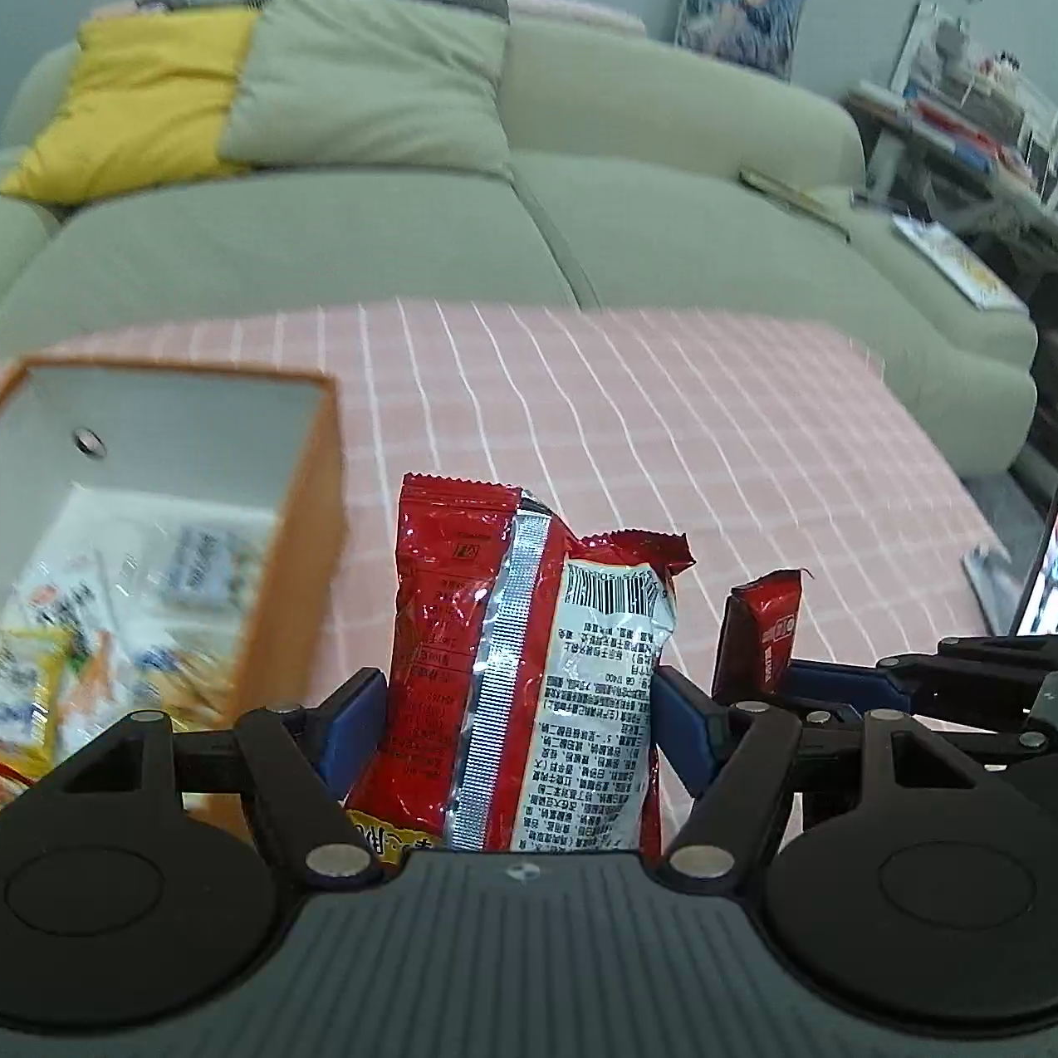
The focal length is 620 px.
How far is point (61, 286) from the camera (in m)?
0.52
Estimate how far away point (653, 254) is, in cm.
73.3
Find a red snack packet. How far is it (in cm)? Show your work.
Location: (530, 632)
Endpoints: (391, 667), (648, 699)
Span in pixels = √((648 - 391)² + (699 - 667)²) = 259 px
Actual span ≈ 5.9 cm
Distance = focal length · actual span / span in pixels = 620 · 5.9 / 259 = 14.1 cm
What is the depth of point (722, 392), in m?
0.54
